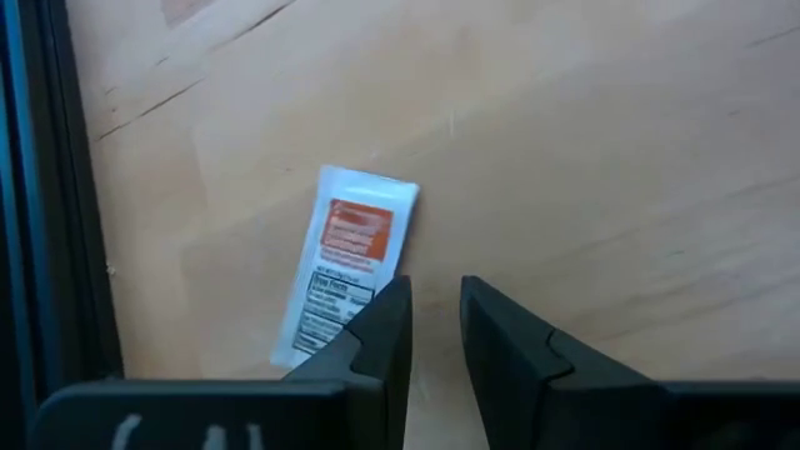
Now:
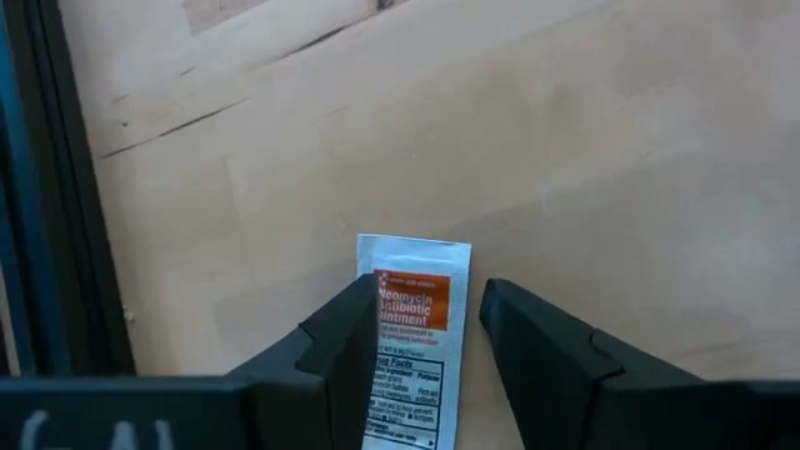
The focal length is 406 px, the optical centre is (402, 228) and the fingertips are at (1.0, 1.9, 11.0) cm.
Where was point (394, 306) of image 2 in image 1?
[342, 234]
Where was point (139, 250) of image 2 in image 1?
[122, 214]
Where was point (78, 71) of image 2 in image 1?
[79, 72]
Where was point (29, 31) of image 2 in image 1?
[42, 44]
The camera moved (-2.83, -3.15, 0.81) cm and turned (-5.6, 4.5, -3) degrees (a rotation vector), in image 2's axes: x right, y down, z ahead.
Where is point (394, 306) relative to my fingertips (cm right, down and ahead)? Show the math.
In image 1: (342, 234)
Lens distortion: small
With the camera's turn undone = (342, 234) rotated by (5.6, -4.5, 3) degrees = (309, 190)
Disparity in y = 190 − 306 = -116 px
Pixels from centre = 190 − 228 = -38 px
Depth = (focal length × move down − pixels from centre × move ahead) ÷ disparity = (406 × (-3.15) − (-38) × 0.81) ÷ (-116) = (-1278.9 − (-30.78)) ÷ (-116) = -1248.12 ÷ (-116) = 10.8 cm
Right of the camera = (x − centre x) × depth ÷ focal length = (394 − 402) × 10.8 ÷ 406 = -0.2 cm
Down from the camera = (y − centre y) × depth ÷ focal length = (306 − 228) × 10.8 ÷ 406 = 2.1 cm
Offset = (right, down, depth) − fingertips = (-0.2, 2.1, 10.8) − (1.0, 1.9, 11.0) = (-1.2, 0.2, -0.2) cm
If I closed now, would that point be between the fingertips? yes
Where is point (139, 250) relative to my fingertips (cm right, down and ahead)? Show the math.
In image 1: (122, 214)
Lens distortion: small
With the camera's turn undone = (122, 214) rotated by (5.6, -4.5, 3) degrees = (71, 155)
Disparity in y = 155 − 250 = -95 px
Pixels from centre = 155 − 228 = -73 px
Depth = (focal length × move down − pixels from centre × move ahead) ÷ disparity = (406 × (-3.15) − (-73) × 0.81) ÷ (-95) = (-1278.9 − (-59.13)) ÷ (-95) = -1219.77 ÷ (-95) = 12.8 cm
Right of the camera = (x − centre x) × depth ÷ focal length = (139 − 402) × 12.8 ÷ 406 = -8.3 cm
Down from the camera = (y − centre y) × depth ÷ focal length = (250 − 228) × 12.8 ÷ 406 = 0.7 cm
Offset = (right, down, depth) − fingertips = (-8.3, 0.7, 12.8) − (1.0, 1.9, 11.0) = (-9.3, -1.2, 1.8) cm
If I closed now, would that point be between the fingertips? no
